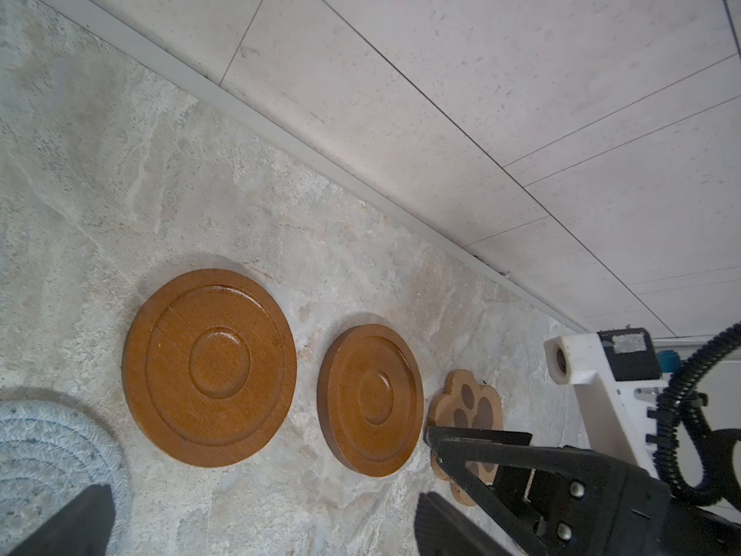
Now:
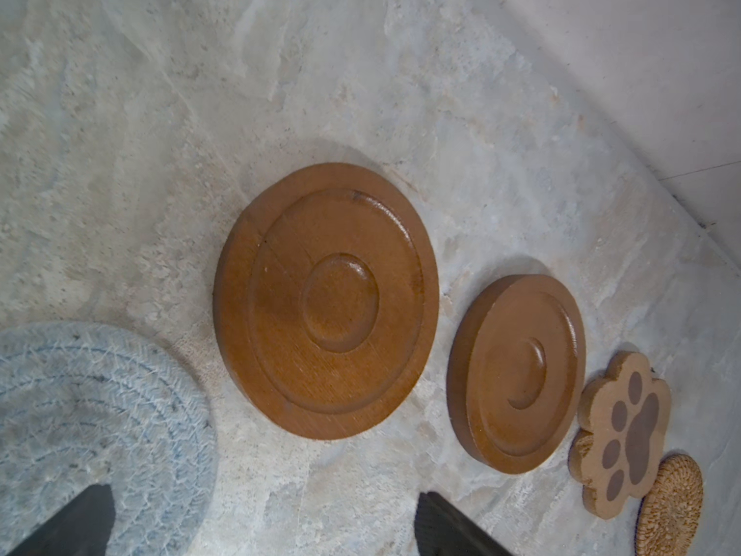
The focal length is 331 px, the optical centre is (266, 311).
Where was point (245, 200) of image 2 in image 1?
[142, 299]
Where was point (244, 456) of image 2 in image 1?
[154, 491]
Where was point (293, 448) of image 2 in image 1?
[196, 480]
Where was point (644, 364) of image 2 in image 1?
[470, 378]
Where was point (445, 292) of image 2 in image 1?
[305, 345]
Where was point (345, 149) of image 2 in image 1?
[215, 256]
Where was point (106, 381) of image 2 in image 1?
[37, 442]
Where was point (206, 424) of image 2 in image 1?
[120, 466]
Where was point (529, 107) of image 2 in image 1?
[346, 214]
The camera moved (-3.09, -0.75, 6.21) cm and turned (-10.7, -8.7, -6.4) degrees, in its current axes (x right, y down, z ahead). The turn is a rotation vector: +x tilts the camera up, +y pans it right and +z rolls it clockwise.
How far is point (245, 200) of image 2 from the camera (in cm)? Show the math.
Same point in image 1: (142, 299)
Lens distortion: small
Corrected for the turn = (142, 299) rotated by (10.7, 8.7, 6.4) degrees = (200, 227)
Shift in x = 200 - 245 = -45 px
Pixels from centre = 200 - 266 = -66 px
Depth = (focal length × move right - pixels from centre × move ahead) / shift = (331 × (-3.09) - (-66) × 6.21) / (-45) = (-1022.79 - (-409.86)) / (-45) = -612.93 / (-45) = 13.6 cm
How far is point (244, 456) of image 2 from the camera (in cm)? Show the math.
Same point in image 1: (154, 491)
Lens distortion: small, but non-square pixels can throw off triangulation
Depth ≈ 14.3 cm
